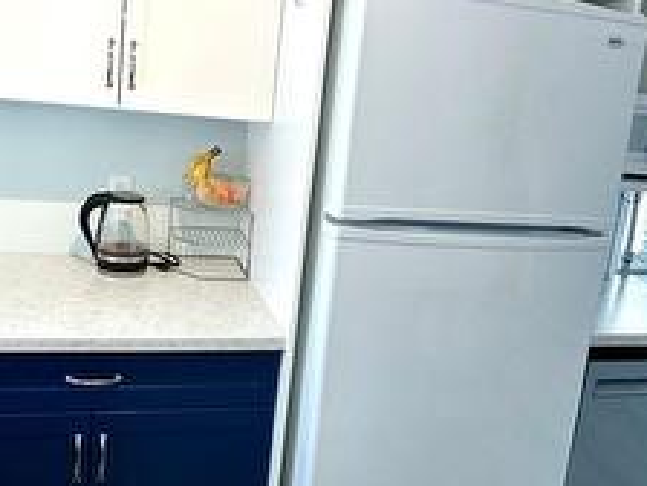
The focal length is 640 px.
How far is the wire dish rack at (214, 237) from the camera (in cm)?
206.2
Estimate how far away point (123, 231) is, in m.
1.903
